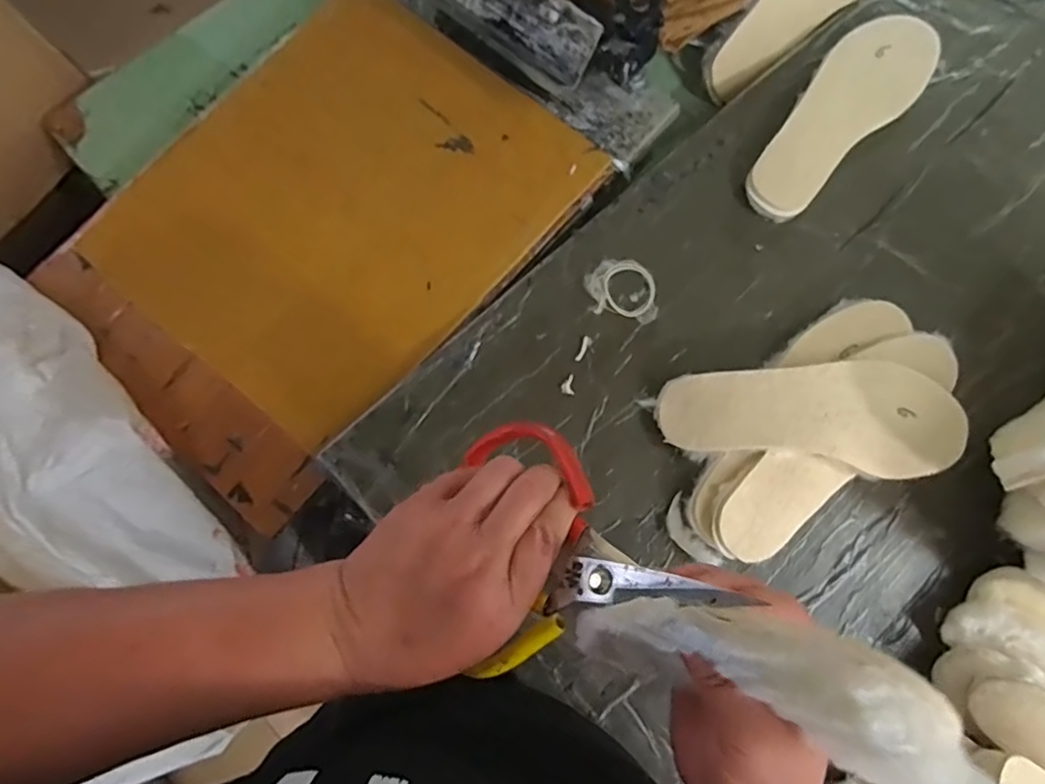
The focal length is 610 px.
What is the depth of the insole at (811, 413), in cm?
53.4
